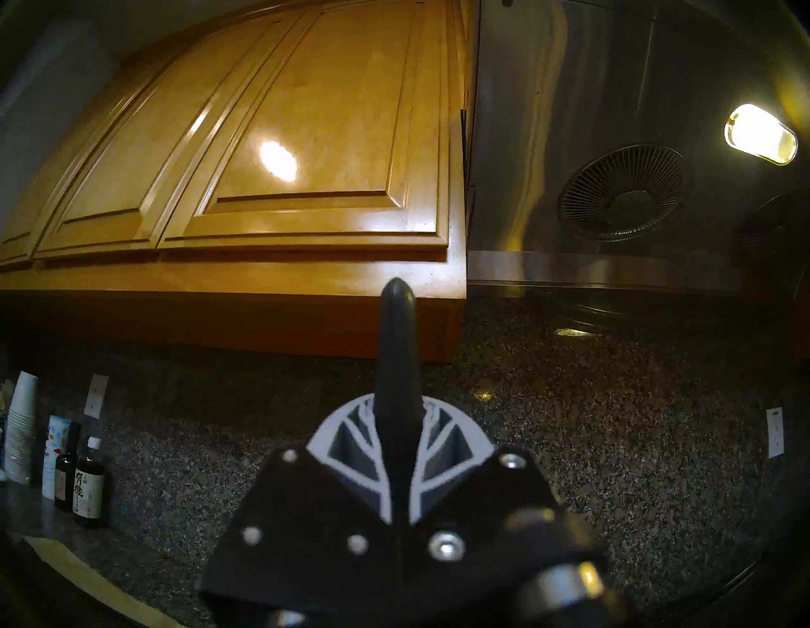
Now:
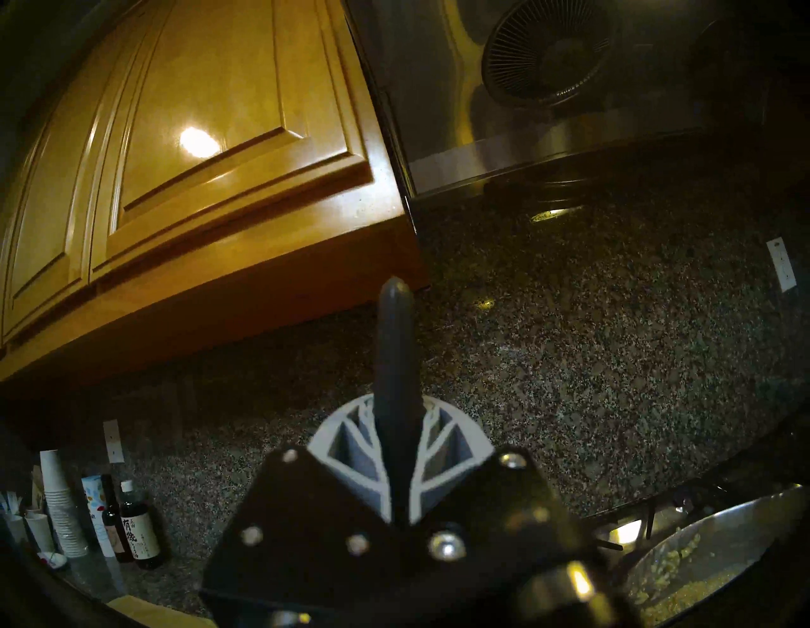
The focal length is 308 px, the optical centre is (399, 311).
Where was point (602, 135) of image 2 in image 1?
[643, 278]
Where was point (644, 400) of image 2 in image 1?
[618, 531]
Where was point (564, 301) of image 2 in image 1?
[571, 418]
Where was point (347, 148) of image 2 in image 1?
[435, 229]
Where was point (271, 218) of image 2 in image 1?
[350, 262]
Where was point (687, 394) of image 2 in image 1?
[658, 535]
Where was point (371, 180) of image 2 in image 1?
[445, 261]
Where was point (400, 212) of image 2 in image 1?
[463, 295]
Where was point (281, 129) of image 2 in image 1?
[384, 193]
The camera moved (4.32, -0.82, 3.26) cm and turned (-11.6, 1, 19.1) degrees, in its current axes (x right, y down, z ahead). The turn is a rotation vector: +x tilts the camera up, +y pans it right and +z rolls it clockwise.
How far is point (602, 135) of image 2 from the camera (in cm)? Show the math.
Match in image 1: (643, 278)
Lens distortion: too large to triangulate
Depth ≈ 49.7 cm
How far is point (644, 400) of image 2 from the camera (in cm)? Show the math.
Match in image 1: (618, 531)
Lens distortion: too large to triangulate
Depth ≈ 46.6 cm
